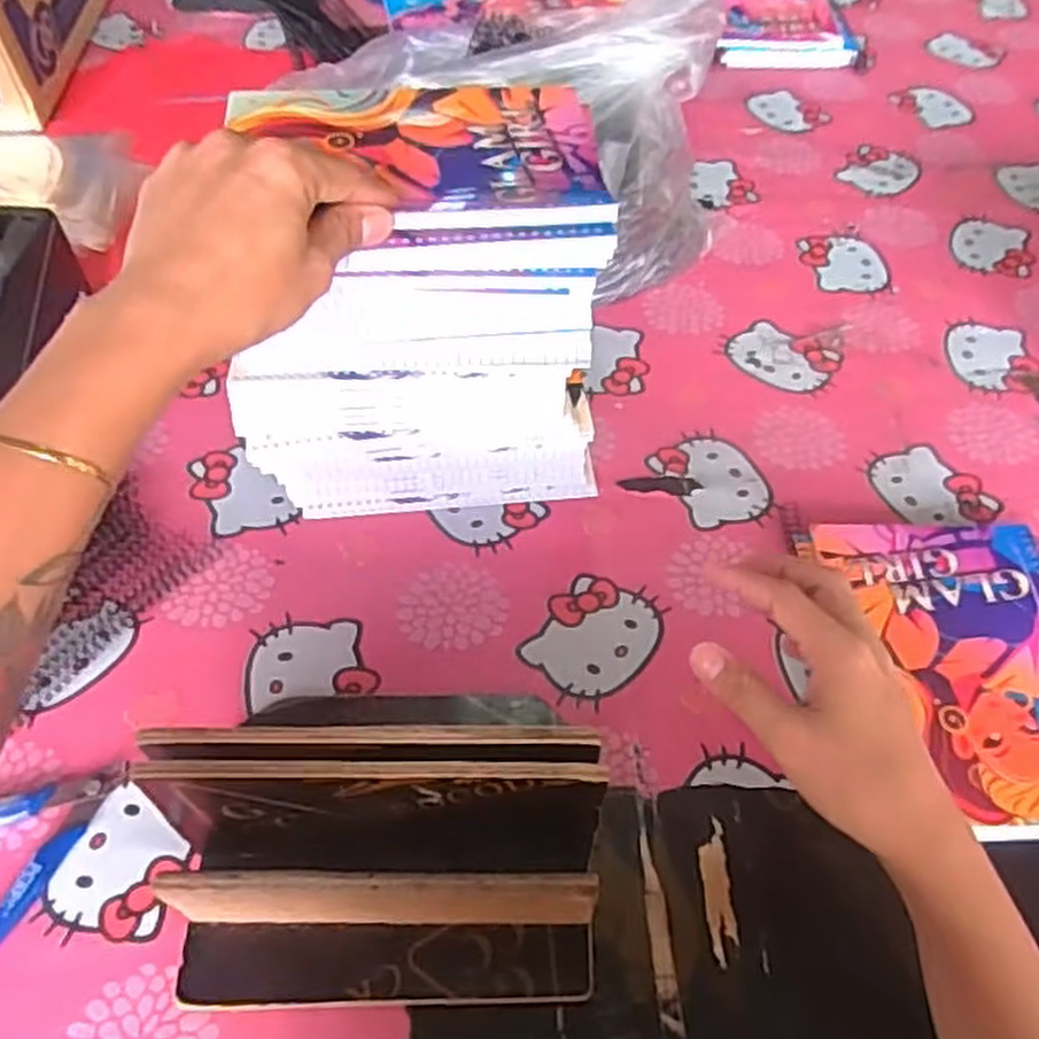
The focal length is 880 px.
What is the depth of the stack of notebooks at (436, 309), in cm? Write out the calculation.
Opposite edges: (414, 87), (414, 511)
True size ≈ 26.6 cm
Size in pixels = 511 − 87 = 424 px
Distance from the camera = focal length × true size ÷ size in pixels = 880 × 26.6 ÷ 424 = 55.2 cm
